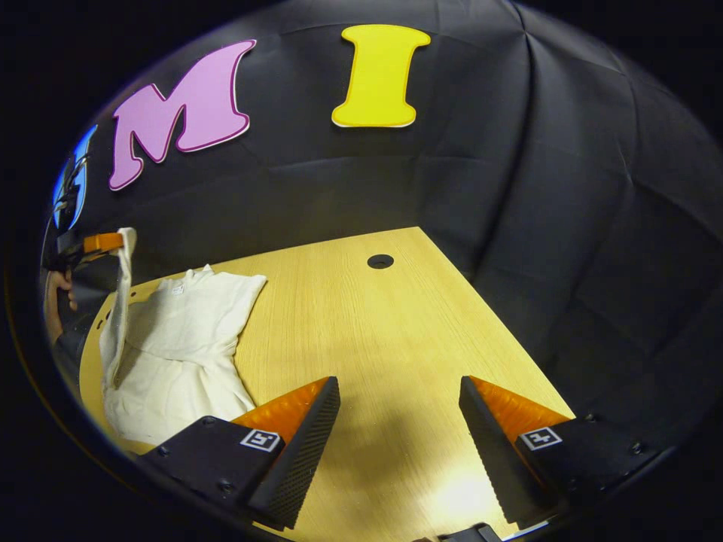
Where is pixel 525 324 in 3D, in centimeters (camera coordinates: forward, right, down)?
(60.4, 49.6, 18.4)

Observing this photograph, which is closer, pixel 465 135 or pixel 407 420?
pixel 407 420

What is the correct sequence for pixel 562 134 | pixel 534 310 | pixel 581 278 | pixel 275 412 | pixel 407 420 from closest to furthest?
pixel 275 412 < pixel 407 420 < pixel 562 134 < pixel 581 278 < pixel 534 310

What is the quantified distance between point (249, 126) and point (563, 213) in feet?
2.323

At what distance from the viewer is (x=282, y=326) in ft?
1.258

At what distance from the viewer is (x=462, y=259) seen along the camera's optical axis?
683 mm

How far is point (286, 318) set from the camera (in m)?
0.397

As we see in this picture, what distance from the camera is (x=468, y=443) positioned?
0.182m

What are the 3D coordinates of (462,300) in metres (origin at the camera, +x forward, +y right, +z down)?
(0.390, 0.174, 0.058)

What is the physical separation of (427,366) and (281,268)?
40.1 cm

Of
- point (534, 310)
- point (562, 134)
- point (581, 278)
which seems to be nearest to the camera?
point (562, 134)

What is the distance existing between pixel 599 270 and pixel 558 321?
228mm

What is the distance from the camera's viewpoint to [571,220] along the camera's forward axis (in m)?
0.399

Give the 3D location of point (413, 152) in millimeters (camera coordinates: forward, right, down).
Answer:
(485, 111, -309)

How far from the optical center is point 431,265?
49.6cm

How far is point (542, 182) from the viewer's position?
41.7cm

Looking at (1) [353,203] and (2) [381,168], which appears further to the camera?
(1) [353,203]

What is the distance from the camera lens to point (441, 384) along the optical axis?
0.261 m

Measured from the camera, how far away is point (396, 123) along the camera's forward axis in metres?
0.421

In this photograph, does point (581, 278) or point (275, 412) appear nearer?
point (275, 412)

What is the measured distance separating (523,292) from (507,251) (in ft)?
0.469

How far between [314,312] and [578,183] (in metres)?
0.642

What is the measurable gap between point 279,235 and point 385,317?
1.198ft
